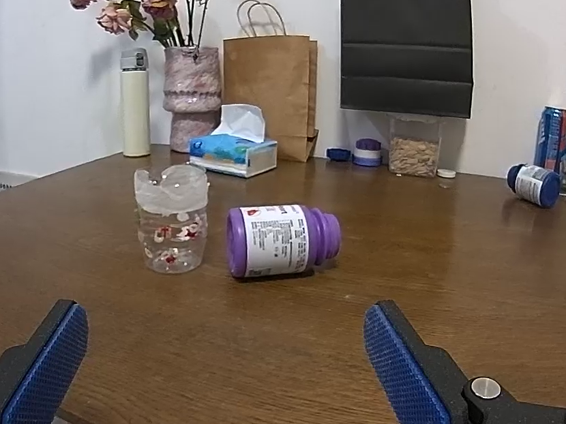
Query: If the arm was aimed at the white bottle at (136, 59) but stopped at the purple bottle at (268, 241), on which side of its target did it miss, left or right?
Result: right
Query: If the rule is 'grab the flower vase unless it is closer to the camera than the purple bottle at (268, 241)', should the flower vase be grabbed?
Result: yes
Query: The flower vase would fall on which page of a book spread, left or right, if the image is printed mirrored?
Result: right
